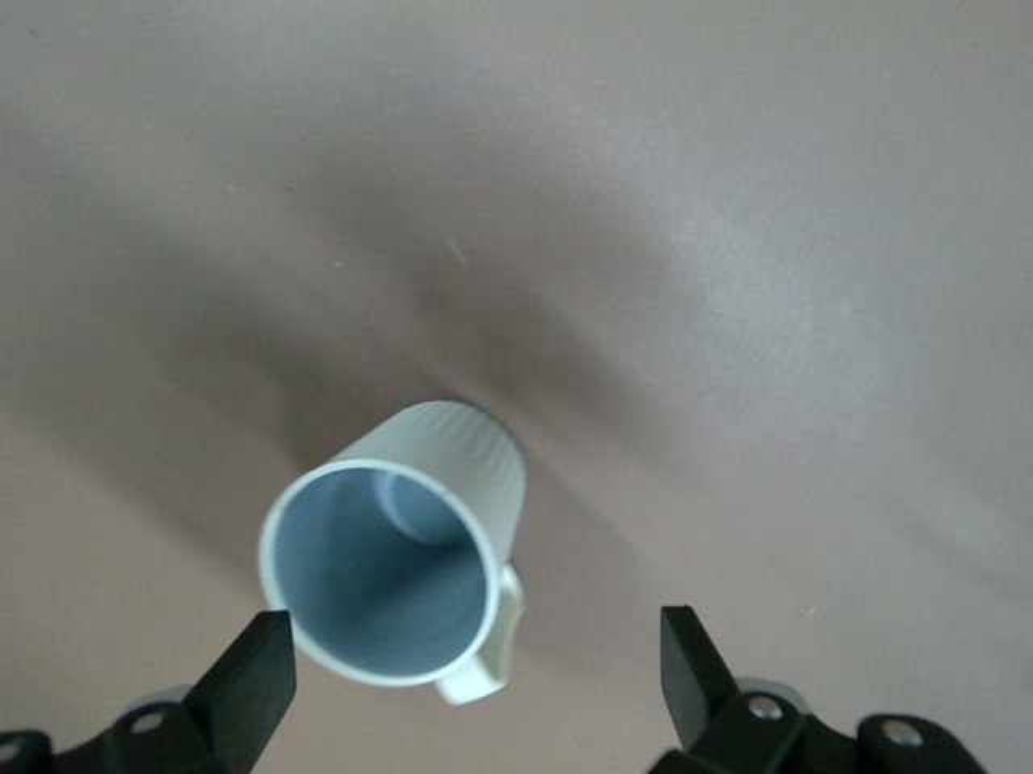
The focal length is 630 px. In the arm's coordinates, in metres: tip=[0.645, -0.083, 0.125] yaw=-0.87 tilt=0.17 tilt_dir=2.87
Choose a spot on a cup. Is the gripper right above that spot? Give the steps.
Cup: at (384, 549)
Where the gripper would land: (507, 535)
Gap right in the picture ~ -0.065 m
Gap up in the picture ~ -0.035 m
Picture right, in the arm's axes = (cos(yaw), sin(yaw)) = (cos(-0.87), sin(-0.87)) = (0.645, -0.764)
Picture up, in the arm's axes = (-sin(yaw), cos(yaw)) = (0.764, 0.645)
Move = gap right * picture right + gap up * picture up = -0.065 * (0.645, -0.764) + (-0.035) * (0.764, 0.645) = (-0.069, 0.027) m
New position = tip + move = (0.645, -0.083) + (-0.069, 0.027) = (0.576, -0.056) m
Length of the move = sqrt((-0.069)**2 + 0.027**2) = 0.074 m
Lined up (within 0.02 m)? 0.074 >= 0.02, so no
